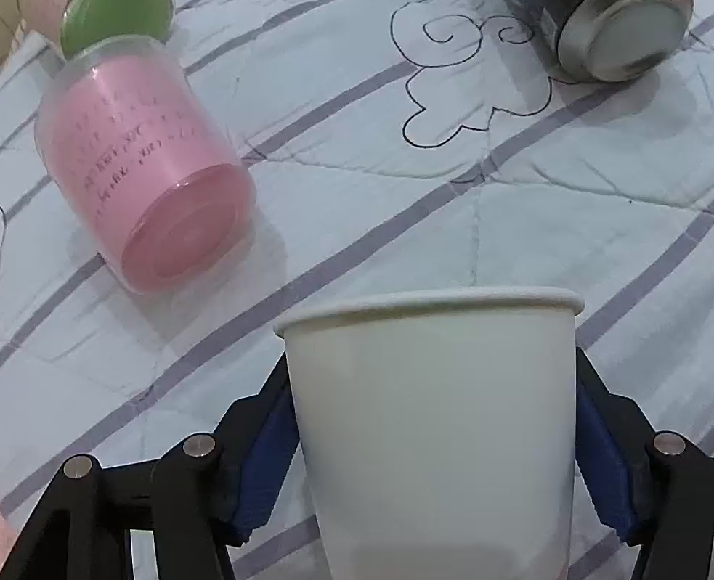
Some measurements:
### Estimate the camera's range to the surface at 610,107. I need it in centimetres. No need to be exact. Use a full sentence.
Along the camera's viewing axis, the surface at 610,107 is 15 cm out.

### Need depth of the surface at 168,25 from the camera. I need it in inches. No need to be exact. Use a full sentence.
Along the camera's viewing axis, the surface at 168,25 is 8 in out.

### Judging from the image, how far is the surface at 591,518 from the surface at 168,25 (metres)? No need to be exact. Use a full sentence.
The estimated distance from the surface at 168,25 to the surface at 591,518 is 0.28 m.

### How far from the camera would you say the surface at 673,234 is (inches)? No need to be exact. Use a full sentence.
The surface at 673,234 lies at roughly 5 in from the camera.

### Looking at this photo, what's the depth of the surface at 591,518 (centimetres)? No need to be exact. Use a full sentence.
From the viewpoint of this photo, the surface at 591,518 is 11 cm away.

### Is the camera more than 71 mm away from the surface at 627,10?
yes

